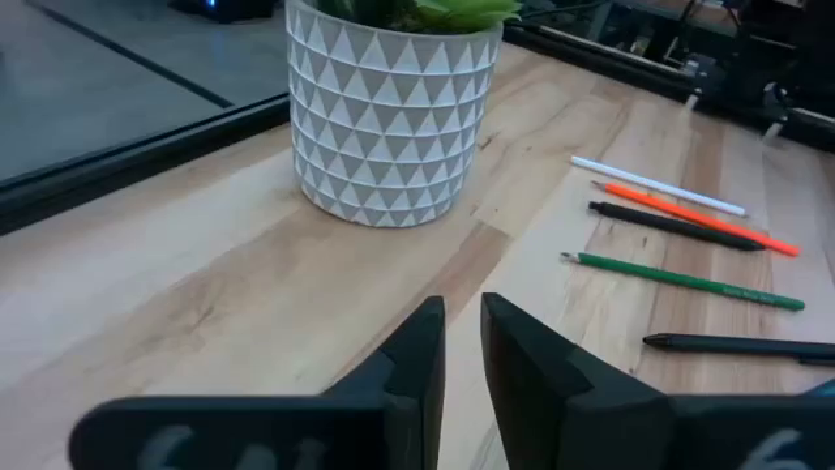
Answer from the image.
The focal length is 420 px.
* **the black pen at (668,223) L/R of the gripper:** right
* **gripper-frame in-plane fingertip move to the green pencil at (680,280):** right by 17.1 centimeters / down by 7.3 centimeters
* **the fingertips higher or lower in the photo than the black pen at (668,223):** lower
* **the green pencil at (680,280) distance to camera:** 29.5 centimeters
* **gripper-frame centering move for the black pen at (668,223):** right by 19.2 centimeters / down by 5.1 centimeters
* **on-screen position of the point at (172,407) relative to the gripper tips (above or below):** below
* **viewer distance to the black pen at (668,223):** 34.5 centimeters
